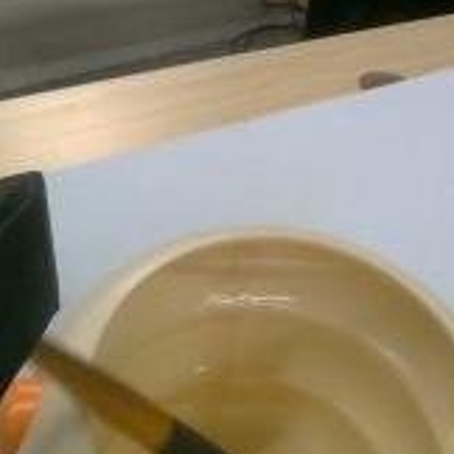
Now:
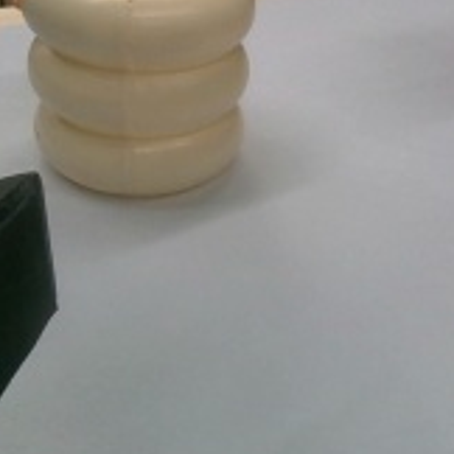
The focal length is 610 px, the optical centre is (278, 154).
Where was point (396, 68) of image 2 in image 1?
out of view
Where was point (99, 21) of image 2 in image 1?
out of view
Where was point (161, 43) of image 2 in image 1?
out of view
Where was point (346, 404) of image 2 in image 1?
out of view
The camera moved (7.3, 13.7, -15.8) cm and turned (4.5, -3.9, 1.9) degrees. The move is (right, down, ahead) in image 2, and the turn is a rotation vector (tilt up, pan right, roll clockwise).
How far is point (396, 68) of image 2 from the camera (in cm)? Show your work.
Match in image 1: out of view, so can't triangulate
Estimated depth ~ 45.1 cm
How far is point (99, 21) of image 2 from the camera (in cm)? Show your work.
Match in image 1: out of view, so can't triangulate
Estimated depth ~ 23.7 cm
